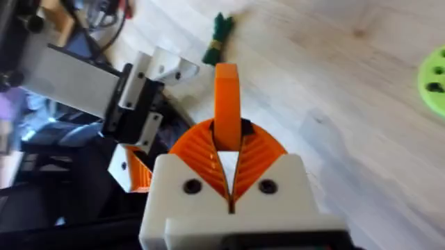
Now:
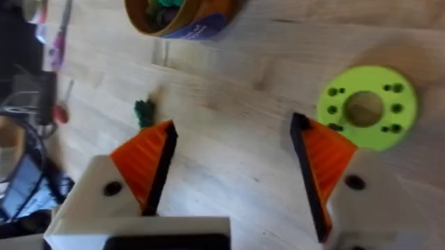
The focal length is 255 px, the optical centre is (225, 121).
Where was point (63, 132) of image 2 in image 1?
[122, 27]
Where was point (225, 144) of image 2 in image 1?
[297, 79]
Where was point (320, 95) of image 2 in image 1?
[425, 56]
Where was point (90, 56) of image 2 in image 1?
out of view
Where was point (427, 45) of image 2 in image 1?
out of view
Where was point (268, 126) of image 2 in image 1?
[352, 73]
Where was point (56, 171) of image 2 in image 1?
[100, 63]
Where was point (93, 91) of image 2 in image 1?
out of view
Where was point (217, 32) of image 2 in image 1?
out of view
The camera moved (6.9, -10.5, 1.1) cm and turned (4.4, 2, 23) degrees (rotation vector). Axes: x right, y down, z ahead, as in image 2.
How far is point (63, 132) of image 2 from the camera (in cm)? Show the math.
Match in image 1: (122, 27)
Lens distortion: small
Corrected for the turn = (122, 27) rotated by (-4.4, -2, -23) degrees = (89, 96)
Disparity in y = 96 − 132 = -36 px
Pixels from centre = 96 − 121 = -25 px
Depth = (focal length × move down − pixels from centre × move ahead) / disparity = (255 × (-10.5) − (-25) × 1.1) / (-36) = (-2677.5 − (-27.5)) / (-36) = -2650 / (-36) = 73.6 cm
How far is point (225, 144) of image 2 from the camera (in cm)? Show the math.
Match in image 1: (297, 79)
Lens distortion: small
Corrected for the turn = (297, 79) rotated by (-4.4, -2, -23) degrees = (269, 76)
Disparity in y = 76 − 144 = -68 px
Pixels from centre = 76 − 121 = -45 px
Depth = (focal length × move down − pixels from centre × move ahead) / disparity = (255 × (-10.5) − (-45) × 1.1) / (-68) = (-2677.5 − (-49.5)) / (-68) = -2628 / (-68) = 38.6 cm
